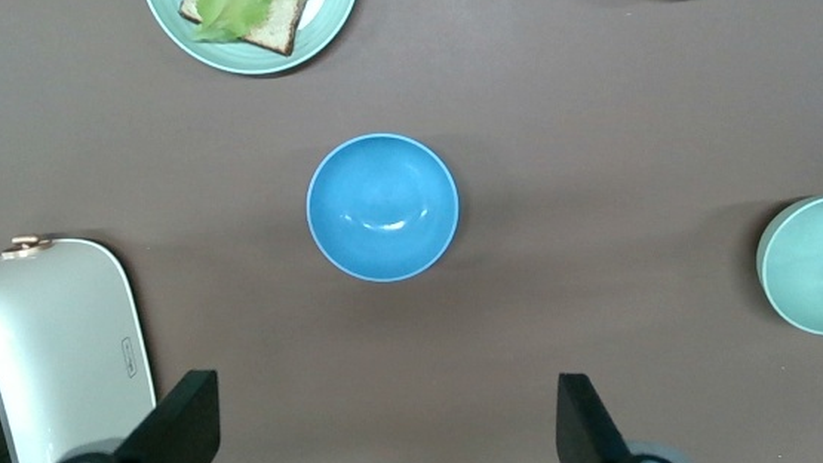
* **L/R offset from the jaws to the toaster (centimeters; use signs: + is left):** 28.0
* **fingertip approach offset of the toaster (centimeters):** 26.2
